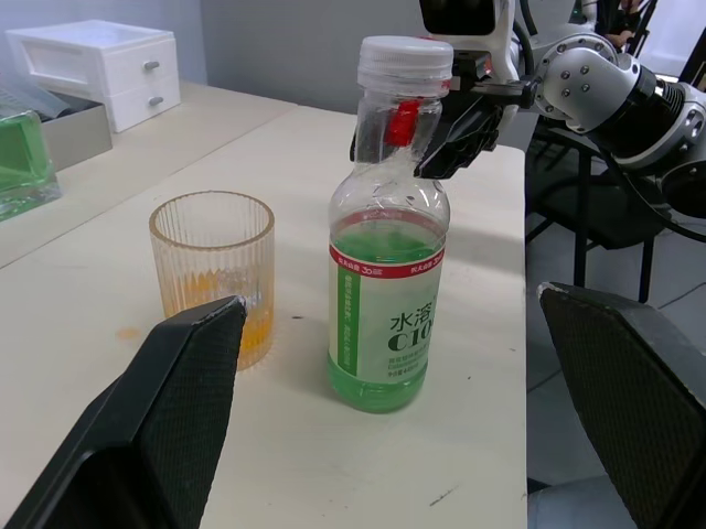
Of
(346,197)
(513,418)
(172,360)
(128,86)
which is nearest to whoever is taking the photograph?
(172,360)

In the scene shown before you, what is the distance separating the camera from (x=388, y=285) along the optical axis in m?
0.214

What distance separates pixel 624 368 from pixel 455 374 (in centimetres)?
22.7

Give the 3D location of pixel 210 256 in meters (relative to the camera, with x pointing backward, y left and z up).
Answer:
(-0.225, 0.072, 0.004)

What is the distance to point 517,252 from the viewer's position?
0.423m

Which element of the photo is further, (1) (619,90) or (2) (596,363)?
(1) (619,90)

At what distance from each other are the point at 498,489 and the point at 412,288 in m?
0.116

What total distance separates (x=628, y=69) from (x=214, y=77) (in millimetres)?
846

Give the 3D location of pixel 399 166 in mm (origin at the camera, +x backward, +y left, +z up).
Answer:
(-199, -23, 44)

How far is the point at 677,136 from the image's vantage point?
291 millimetres

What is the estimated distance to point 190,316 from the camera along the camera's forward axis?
3.22 inches

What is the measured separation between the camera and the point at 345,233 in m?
0.209

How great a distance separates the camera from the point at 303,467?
0.223 metres

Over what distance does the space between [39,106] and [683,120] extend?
611 millimetres

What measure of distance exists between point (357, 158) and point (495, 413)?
17.6 centimetres

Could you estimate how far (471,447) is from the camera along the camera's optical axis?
0.243 meters

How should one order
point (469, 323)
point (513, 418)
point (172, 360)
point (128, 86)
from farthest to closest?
point (128, 86)
point (469, 323)
point (513, 418)
point (172, 360)

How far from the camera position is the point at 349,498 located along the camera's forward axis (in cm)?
21.2

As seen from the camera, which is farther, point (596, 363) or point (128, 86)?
point (128, 86)

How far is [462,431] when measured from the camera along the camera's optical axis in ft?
0.824

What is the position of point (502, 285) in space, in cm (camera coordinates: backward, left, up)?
(-37.5, -13.2, -2.0)

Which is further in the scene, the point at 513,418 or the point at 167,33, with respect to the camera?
the point at 167,33

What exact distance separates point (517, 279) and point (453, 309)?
0.269ft
